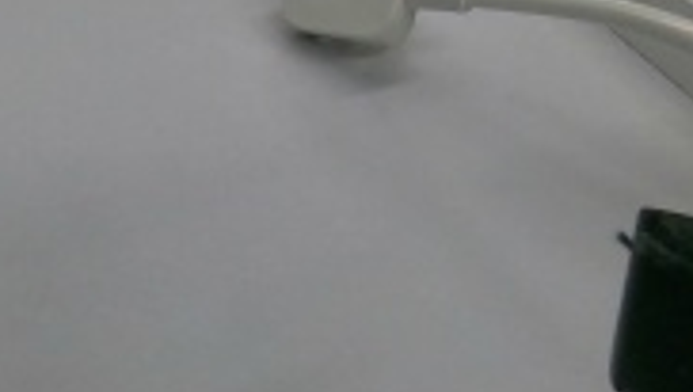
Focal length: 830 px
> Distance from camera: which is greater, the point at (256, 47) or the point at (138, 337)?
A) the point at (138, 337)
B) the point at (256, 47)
B
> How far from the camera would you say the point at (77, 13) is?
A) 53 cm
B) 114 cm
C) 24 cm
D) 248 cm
C
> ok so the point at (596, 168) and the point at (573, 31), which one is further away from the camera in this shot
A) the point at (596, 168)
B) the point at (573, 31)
B
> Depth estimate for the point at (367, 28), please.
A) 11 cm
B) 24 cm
B
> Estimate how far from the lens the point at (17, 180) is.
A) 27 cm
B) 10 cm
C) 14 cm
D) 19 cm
D
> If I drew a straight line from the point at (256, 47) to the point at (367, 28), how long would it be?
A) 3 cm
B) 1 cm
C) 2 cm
A
